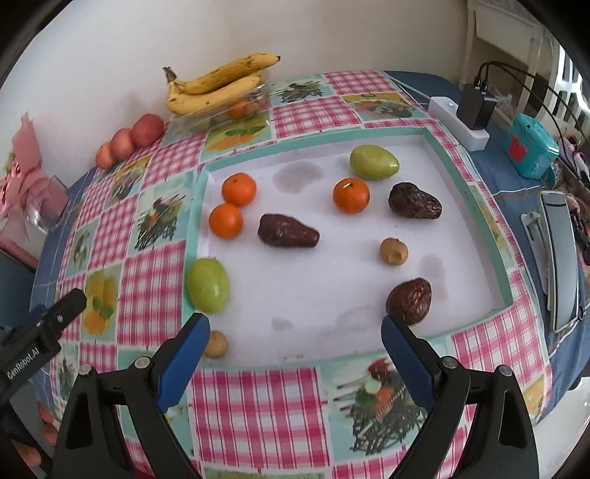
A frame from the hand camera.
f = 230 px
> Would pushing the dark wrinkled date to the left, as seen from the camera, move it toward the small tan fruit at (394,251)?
No
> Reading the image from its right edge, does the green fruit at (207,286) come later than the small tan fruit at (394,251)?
Yes
